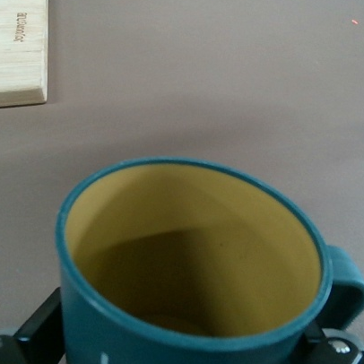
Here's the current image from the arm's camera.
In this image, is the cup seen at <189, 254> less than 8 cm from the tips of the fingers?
Yes.
